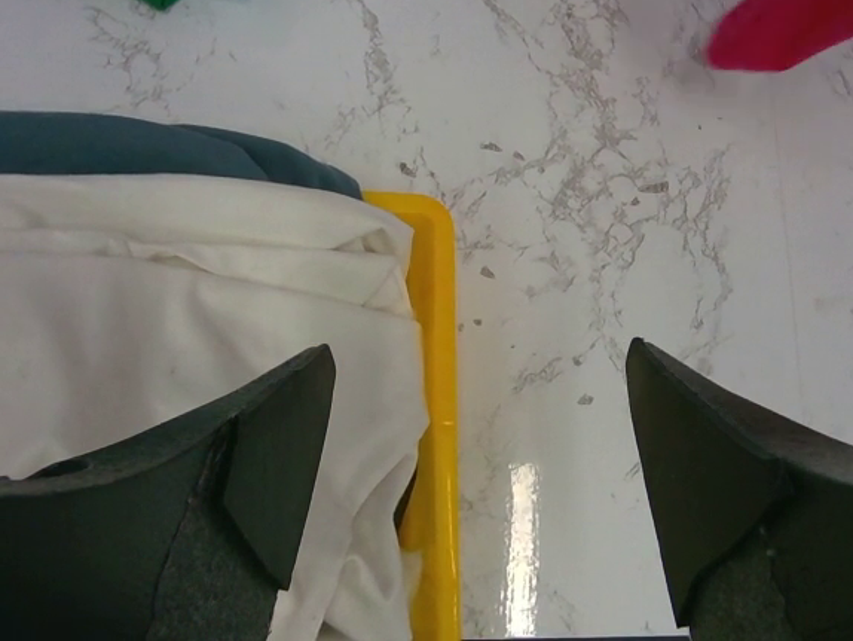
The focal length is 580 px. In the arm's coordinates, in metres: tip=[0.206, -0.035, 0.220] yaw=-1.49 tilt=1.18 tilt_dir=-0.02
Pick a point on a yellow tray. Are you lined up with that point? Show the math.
Yellow tray: pixel (433, 420)
Going straight down, the gripper lands at: (411, 407)
Offset right in the picture ≈ 0.013 m
Offset up in the picture ≈ -0.005 m
Picture right, in the arm's axes = (cos(yaw), sin(yaw)) = (cos(-1.49), sin(-1.49)) = (0.081, -0.997)
Picture up, in the arm's axes = (-sin(yaw), cos(yaw)) = (0.997, 0.081)
Move = offset right × picture right + offset up × picture up = 0.013 × (0.081, -0.997) + (-0.005) × (0.997, 0.081) = (-0.004, -0.013) m
Target = tip + move = (0.206, -0.035) + (-0.004, -0.013) = (0.202, -0.048) m
Distance to move = √((-0.004)² + (-0.013)²) = 0.014 m
Lined up (within 0.02 m)? 0.014 < 0.02, so yes
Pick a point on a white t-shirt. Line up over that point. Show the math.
White t-shirt: pixel (180, 314)
Going straight down, the gripper lands at: (411, 407)
Offset right in the picture ≈ -0.099 m
Offset up in the picture ≈ 0.032 m
Picture right, in the arm's axes = (cos(yaw), sin(yaw)) = (cos(-1.49), sin(-1.49)) = (0.081, -0.997)
Picture up, in the arm's axes = (-sin(yaw), cos(yaw)) = (0.997, 0.081)
Move = offset right × picture right + offset up × picture up = -0.099 × (0.081, -0.997) + 0.032 × (0.997, 0.081) = (0.024, 0.101) m
Target = tip + move = (0.206, -0.035) + (0.024, 0.101) = (0.230, 0.066) m
Distance to move = √(0.024² + 0.101²) = 0.104 m
Already lined up (within 0.02 m)? 0.104 ≥ 0.02, so no
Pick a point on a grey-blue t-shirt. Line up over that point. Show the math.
Grey-blue t-shirt: pixel (150, 150)
Going straight down, the gripper lands at: (411, 407)
Offset right in the picture ≈ -0.125 m
Offset up in the picture ≈ 0.109 m
Picture right, in the arm's axes = (cos(yaw), sin(yaw)) = (cos(-1.49), sin(-1.49)) = (0.081, -0.997)
Picture up, in the arm's axes = (-sin(yaw), cos(yaw)) = (0.997, 0.081)
Move = offset right × picture right + offset up × picture up = -0.125 × (0.081, -0.997) + 0.109 × (0.997, 0.081) = (0.099, 0.133) m
Target = tip + move = (0.206, -0.035) + (0.099, 0.133) = (0.305, 0.098) m
Distance to move = √(0.099² + 0.133²) = 0.166 m
Already lined up (within 0.02 m)? 0.166 ≥ 0.02, so no
